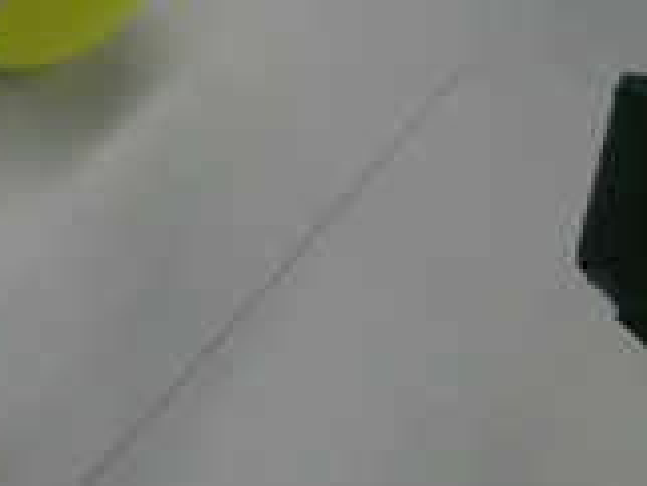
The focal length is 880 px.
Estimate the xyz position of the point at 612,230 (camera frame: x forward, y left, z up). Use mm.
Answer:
(98, -29, 1)

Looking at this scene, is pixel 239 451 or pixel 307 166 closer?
pixel 239 451

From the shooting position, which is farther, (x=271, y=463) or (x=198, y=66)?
(x=198, y=66)

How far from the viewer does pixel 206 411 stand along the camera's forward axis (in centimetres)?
17.3

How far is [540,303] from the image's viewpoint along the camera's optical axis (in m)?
0.214

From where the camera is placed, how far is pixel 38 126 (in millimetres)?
192

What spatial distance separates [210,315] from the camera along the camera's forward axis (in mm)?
184

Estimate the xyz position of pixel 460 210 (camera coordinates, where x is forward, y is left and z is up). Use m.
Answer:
(0.220, -0.031, 0.008)

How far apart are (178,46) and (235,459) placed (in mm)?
105

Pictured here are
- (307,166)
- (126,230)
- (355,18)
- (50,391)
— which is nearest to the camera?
(50,391)

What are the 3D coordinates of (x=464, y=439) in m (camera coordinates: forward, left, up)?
(0.190, -0.027, -0.040)

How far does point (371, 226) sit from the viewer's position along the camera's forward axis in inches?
8.24

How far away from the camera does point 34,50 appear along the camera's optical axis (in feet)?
0.572

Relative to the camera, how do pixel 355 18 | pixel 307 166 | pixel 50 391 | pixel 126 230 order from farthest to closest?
pixel 355 18 > pixel 307 166 > pixel 126 230 > pixel 50 391

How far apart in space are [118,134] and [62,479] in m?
0.080

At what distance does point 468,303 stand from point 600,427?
0.121ft

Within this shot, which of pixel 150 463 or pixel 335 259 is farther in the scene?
pixel 335 259

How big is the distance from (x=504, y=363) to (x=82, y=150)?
0.105 meters

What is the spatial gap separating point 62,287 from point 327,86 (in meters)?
0.090

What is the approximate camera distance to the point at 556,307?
0.705ft

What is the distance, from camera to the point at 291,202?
205 millimetres

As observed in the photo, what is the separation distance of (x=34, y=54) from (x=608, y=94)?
0.161 meters

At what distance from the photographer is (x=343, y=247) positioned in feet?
0.668
